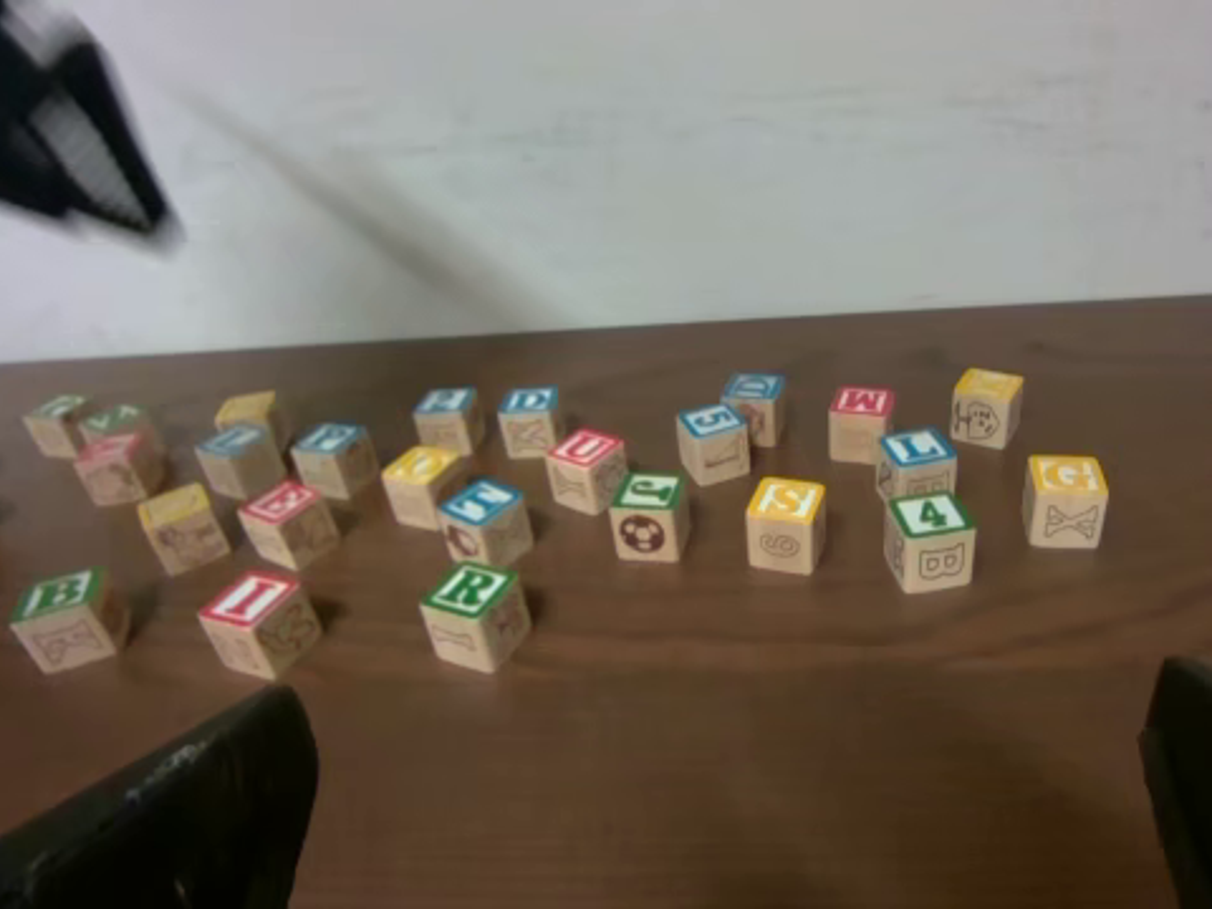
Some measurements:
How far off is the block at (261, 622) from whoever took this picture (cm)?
32.7 cm
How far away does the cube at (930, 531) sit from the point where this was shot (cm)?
33.8 cm
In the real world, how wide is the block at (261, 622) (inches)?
1.8 in
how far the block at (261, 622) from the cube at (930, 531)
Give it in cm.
27.4 cm
